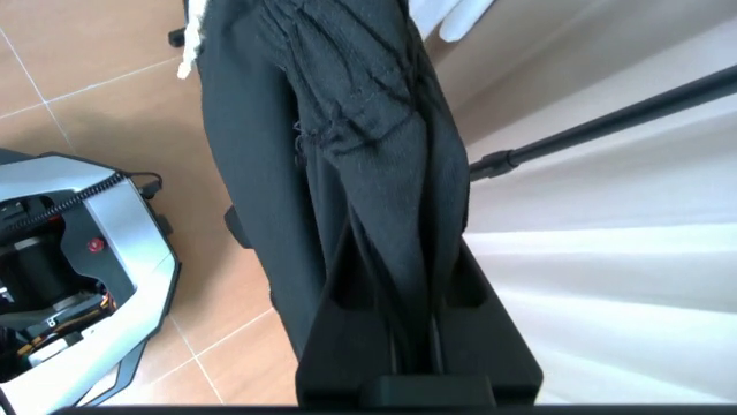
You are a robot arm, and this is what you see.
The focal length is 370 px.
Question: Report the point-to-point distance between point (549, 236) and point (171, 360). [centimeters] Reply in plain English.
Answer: Best guess: 100.9cm.

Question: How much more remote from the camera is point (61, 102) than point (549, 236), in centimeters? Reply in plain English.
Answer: Depth difference is 21.0cm.

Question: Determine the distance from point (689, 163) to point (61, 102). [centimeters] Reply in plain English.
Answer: Roughly 135.7cm in a straight line.

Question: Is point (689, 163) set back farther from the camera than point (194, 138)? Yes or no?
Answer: No

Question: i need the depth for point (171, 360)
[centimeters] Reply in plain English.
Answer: 100.3cm.

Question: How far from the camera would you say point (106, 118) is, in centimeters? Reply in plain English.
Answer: Roughly 101.3cm from the viewpoint.

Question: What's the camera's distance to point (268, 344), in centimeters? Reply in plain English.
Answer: Looks like 110.0cm.

